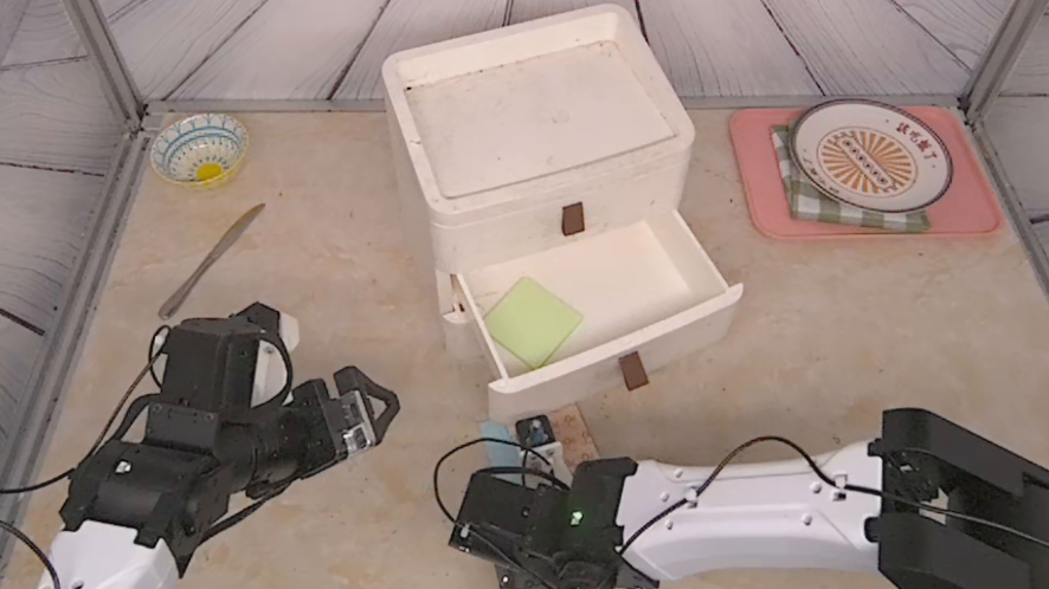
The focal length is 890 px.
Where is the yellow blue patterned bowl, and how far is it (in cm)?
(197, 150), 117.0 cm
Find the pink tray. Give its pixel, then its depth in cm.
(969, 206), 111.2 cm
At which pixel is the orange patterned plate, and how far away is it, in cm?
(877, 155), 116.0 cm
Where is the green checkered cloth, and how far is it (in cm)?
(805, 202), 110.4 cm
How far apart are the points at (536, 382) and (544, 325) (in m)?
0.134
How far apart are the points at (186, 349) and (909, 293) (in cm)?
81.1
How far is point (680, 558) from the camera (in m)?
0.560
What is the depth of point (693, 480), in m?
0.564
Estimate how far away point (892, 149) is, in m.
1.168
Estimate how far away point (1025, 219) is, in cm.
116.6
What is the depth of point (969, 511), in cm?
49.9
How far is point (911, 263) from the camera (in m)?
1.066
